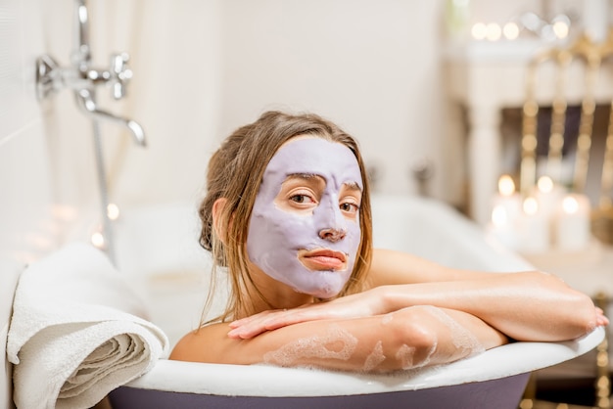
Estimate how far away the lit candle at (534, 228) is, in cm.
253.7
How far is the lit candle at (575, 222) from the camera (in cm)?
254.5
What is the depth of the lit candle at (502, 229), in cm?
254.5
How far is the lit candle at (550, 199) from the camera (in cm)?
260.0
